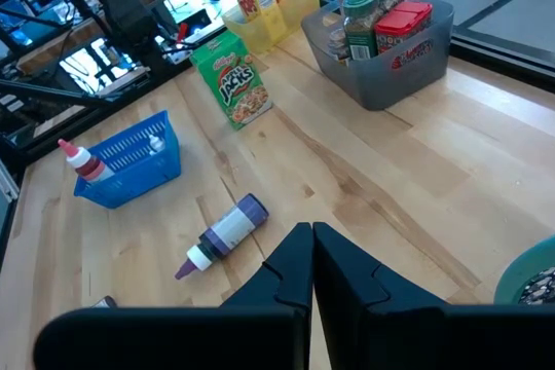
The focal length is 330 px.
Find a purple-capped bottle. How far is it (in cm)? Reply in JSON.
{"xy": [248, 215], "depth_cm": 36.2}
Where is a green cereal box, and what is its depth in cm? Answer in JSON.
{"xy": [222, 61], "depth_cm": 45.2}
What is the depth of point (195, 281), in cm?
36.6
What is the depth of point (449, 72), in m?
0.440
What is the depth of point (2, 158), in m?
0.693
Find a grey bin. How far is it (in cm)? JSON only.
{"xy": [377, 83], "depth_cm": 40.3}
